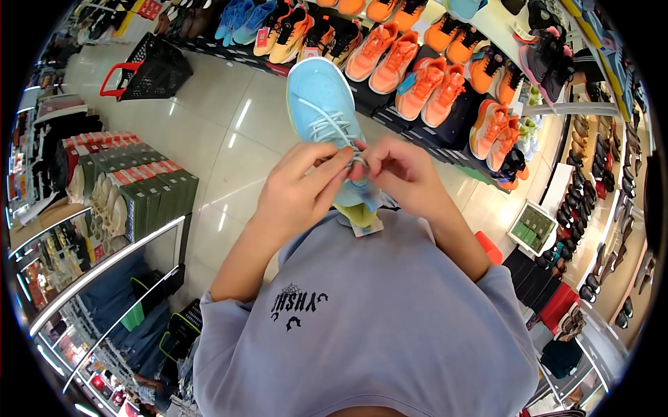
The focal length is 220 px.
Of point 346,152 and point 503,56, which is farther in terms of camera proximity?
point 503,56

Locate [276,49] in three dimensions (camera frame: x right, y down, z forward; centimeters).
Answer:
(-25.3, -67.3, 72.0)

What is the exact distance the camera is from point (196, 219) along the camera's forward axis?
1.538 m

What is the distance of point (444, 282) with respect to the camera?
0.216 meters

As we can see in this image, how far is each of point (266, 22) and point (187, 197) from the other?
135.2 cm

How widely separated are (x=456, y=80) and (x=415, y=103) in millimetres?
182

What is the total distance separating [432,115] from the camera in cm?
67.9

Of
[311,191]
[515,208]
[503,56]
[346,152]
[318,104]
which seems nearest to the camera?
[311,191]

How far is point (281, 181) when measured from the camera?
20.3cm

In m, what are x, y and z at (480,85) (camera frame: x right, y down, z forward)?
(0.618, -0.511, 0.653)

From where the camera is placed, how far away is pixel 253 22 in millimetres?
630

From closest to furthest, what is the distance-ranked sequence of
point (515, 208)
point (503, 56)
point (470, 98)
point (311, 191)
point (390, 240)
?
point (311, 191)
point (390, 240)
point (503, 56)
point (470, 98)
point (515, 208)

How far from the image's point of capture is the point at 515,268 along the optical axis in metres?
1.472

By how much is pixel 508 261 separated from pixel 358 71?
80.97 inches

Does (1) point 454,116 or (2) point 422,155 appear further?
(1) point 454,116

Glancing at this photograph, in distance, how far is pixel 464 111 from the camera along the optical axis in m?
0.822

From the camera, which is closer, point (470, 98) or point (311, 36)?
point (311, 36)

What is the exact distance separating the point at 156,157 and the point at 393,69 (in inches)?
72.66

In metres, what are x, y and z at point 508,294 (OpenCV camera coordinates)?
(0.242, 0.126, 0.206)

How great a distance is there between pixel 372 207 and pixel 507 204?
203.1 centimetres

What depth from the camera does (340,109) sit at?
0.258m

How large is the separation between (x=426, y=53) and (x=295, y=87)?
0.772m

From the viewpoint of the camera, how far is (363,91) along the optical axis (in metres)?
0.778
